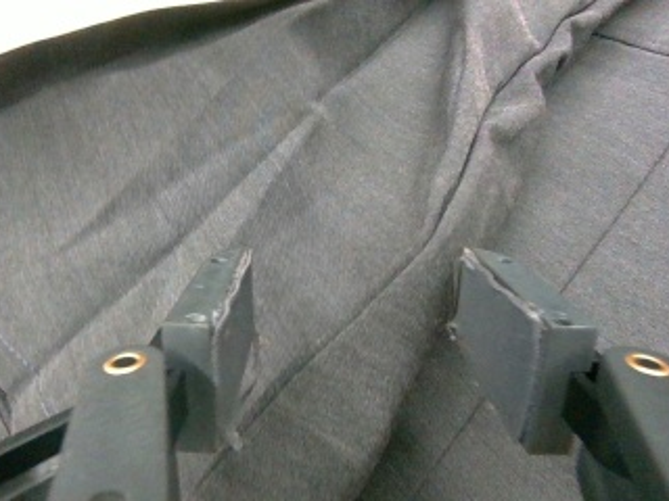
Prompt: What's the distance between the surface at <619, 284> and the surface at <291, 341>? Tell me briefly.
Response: Roughly 114 mm.

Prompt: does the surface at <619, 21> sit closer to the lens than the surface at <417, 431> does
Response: no

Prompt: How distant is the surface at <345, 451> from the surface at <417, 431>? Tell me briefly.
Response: Close to 40 mm.

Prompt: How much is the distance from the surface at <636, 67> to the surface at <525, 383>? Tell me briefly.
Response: About 204 mm.

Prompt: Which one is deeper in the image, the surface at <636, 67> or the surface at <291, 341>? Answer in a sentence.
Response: It's the surface at <636, 67>.

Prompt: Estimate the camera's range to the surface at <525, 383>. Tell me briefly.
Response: About 69 mm from the camera.

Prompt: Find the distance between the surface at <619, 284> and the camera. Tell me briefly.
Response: Around 156 mm.

